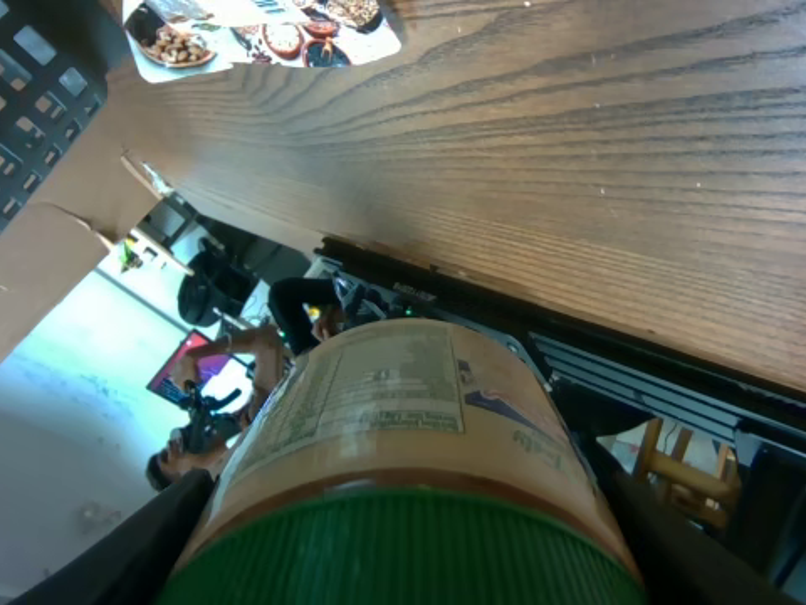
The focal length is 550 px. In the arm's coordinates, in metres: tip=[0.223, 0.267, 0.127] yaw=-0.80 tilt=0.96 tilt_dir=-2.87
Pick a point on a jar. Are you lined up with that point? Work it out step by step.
Jar: pixel (395, 419)
Going straight down, the gripper lands at: (738, 11)
Error right in the picture: about -0.010 m
Error up in the picture: about 0.025 m (measured parallel to the ground, though from here the point appears below the landing spot)
Picture right, in the arm's axes = (cos(yaw), sin(yaw)) = (cos(-0.80), sin(-0.80)) = (0.697, -0.717)
Picture up, in the arm's axes = (-sin(yaw), cos(yaw)) = (0.717, 0.697)
Move = error right * picture right + error up * picture up = -0.010 * (0.697, -0.717) + 0.025 * (0.717, 0.697) = (0.011, 0.025) m
Target = tip + move = (0.223, 0.267) + (0.011, 0.025) = (0.234, 0.292) m
Distance to move = sqrt(0.011^2 + 0.025^2) = 0.027 m
Lined up (within 0.02 m)? 0.027 >= 0.02, so no
